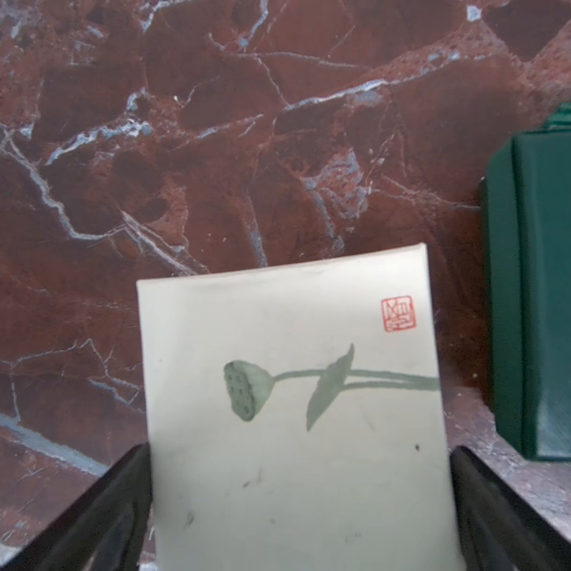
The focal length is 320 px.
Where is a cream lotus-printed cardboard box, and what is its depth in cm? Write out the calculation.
Location: (302, 470)
Opposite edges: (150, 441), (442, 407)
Apparent size = √((442 - 150)² + (441 - 407)²) = 294 px
True size ≈ 8.2 cm
Distance = focal length · true size / apparent size = 320 · 8.2 / 294 = 8.9 cm
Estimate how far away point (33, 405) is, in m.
0.149
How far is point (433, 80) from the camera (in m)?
0.128
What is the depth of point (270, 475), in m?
0.089
